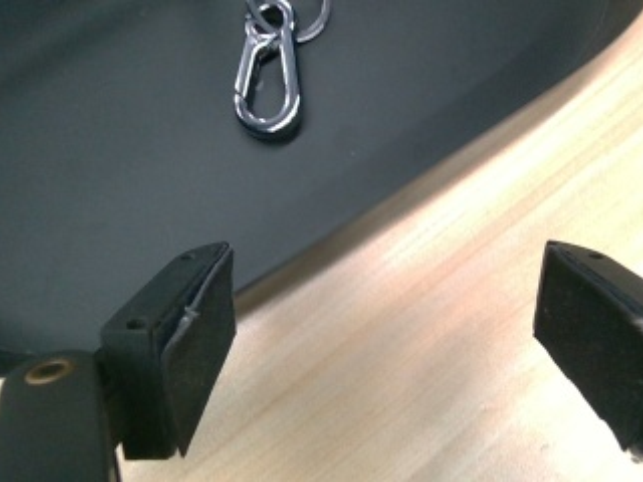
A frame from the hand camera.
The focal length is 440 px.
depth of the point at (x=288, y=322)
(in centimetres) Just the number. 14.7
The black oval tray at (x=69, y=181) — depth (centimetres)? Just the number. 14.8
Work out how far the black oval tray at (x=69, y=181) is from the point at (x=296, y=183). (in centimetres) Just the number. 7.5
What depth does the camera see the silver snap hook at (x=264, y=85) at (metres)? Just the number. 0.155
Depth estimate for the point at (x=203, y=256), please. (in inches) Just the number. 3.6
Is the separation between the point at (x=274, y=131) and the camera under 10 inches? yes
